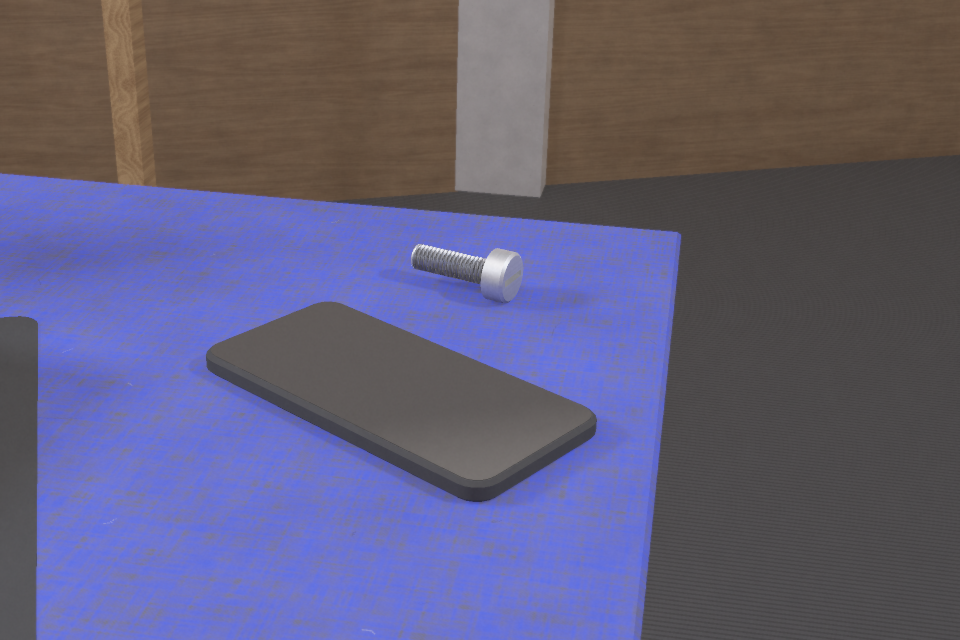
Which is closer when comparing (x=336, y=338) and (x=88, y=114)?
(x=336, y=338)

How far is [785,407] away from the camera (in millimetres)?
2330

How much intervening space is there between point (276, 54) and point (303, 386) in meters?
2.612

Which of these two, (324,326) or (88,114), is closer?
(324,326)

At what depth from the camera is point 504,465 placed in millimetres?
451

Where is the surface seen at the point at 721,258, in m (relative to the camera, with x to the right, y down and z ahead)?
(0.525, -0.134, 2.930)

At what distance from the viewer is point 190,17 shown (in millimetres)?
2919

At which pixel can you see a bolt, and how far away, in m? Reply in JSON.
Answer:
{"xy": [485, 273], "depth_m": 0.578}

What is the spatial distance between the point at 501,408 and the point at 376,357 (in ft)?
0.200

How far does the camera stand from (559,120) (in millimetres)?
3265

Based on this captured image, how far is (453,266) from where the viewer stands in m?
0.592

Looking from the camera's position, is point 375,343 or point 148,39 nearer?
point 375,343

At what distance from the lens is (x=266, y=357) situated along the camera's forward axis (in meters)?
0.518

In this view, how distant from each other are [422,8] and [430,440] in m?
2.697

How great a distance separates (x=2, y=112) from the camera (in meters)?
2.894

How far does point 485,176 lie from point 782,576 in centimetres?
157.8

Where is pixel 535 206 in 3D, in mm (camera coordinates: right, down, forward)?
(131, -269, 3190)

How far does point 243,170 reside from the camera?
3097 mm
